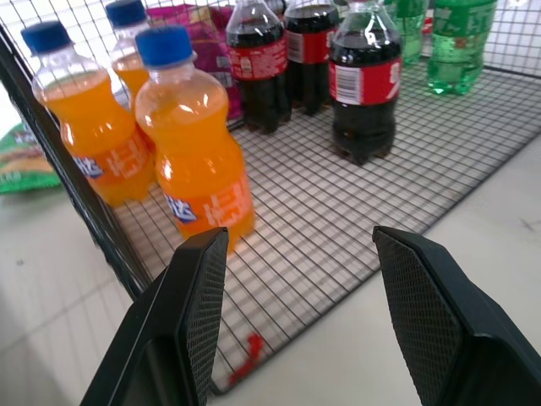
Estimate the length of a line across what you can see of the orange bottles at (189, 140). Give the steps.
Physical size ≈ 4.8 cm
Edges: (156, 151), (226, 128)
Apparent size = √((226 - 156)² + (151 - 128)²) = 74 px
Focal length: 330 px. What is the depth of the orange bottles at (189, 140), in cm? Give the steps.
Depth = focal length × physical size / apparent size = 330 × 4.8 / 74 = 21.4 cm
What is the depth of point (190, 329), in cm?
6.2
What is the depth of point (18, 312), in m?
0.256
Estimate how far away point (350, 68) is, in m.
0.266
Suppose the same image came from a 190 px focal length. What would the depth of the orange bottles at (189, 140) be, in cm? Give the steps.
Depth = focal length × physical size / apparent size = 190 × 4.8 / 74 = 12.3 cm
